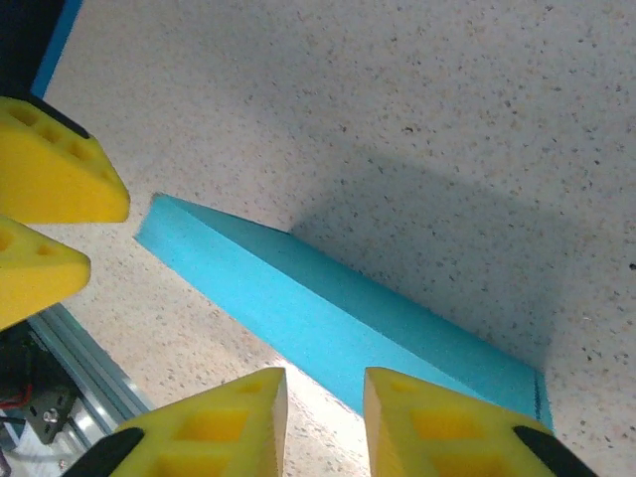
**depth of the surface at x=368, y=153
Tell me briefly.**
The distance from the camera to the surface at x=368, y=153 is 29.5 cm.

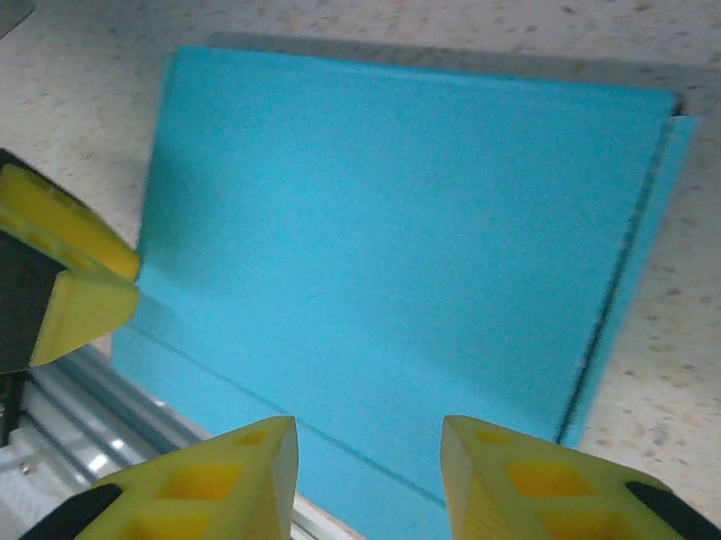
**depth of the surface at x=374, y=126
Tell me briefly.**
The distance from the camera to the surface at x=374, y=126 is 15.3 cm.

